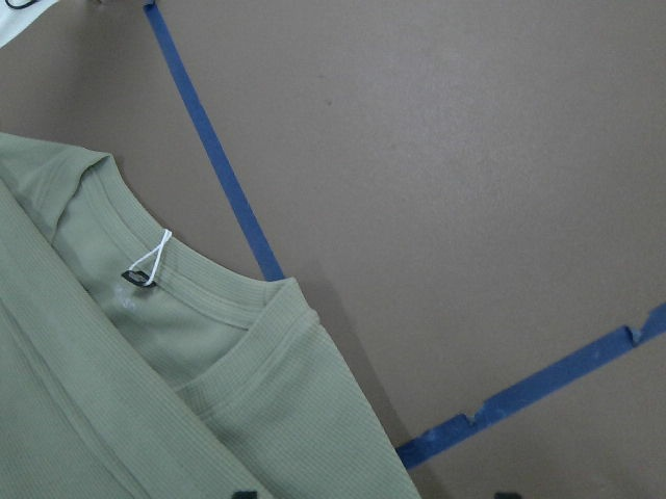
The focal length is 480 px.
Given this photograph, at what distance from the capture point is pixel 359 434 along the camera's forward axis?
0.700 feet

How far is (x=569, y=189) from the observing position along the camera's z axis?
22.9cm

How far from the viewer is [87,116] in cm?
32.8

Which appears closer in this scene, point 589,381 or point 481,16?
point 589,381

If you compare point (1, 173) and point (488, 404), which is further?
point (1, 173)

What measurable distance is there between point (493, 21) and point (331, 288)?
178 millimetres

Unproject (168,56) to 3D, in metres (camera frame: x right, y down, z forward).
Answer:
(-0.114, -0.131, 0.329)

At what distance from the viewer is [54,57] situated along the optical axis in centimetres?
35.8

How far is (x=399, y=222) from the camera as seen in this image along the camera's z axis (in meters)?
0.245

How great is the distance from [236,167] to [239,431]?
0.477 ft

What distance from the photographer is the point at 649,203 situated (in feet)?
0.714

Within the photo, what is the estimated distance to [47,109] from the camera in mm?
341

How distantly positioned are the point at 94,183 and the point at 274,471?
0.209m

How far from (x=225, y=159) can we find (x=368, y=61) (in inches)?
4.05

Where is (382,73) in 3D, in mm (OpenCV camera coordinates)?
(28, -101, 279)

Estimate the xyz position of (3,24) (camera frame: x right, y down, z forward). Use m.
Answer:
(-0.269, -0.182, 0.388)

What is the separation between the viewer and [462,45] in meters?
0.272

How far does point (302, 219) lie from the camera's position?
0.260 metres

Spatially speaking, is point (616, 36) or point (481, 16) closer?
point (616, 36)

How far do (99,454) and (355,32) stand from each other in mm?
275

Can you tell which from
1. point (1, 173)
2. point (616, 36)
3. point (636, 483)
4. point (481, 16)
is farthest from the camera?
point (1, 173)

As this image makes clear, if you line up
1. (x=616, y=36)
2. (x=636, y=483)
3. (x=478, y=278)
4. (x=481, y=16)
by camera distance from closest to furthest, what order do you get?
(x=636, y=483)
(x=478, y=278)
(x=616, y=36)
(x=481, y=16)

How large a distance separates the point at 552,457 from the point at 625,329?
0.204ft
